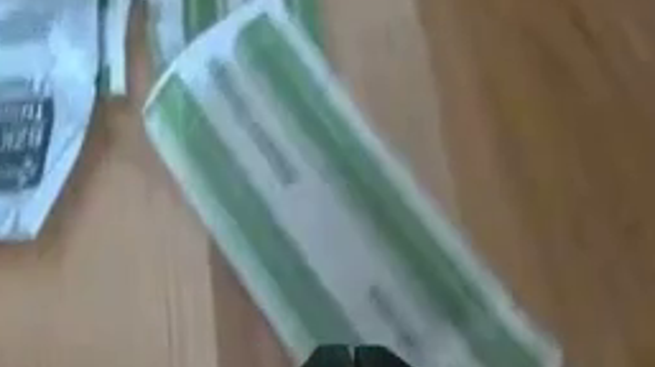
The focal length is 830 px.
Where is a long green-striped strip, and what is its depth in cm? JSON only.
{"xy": [447, 284], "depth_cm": 13.5}
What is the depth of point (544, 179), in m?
0.138
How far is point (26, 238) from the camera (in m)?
0.150
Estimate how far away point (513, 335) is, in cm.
13.0
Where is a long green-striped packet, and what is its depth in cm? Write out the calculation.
Location: (360, 271)
Endpoints: (257, 305), (412, 180)
Size in pixels = √((412 - 257)² + (305 - 180)²) = 199 px
Real size ≈ 3.4 cm
Distance = focal length · real size / size in pixels = 830 · 3.4 / 199 = 14.2 cm
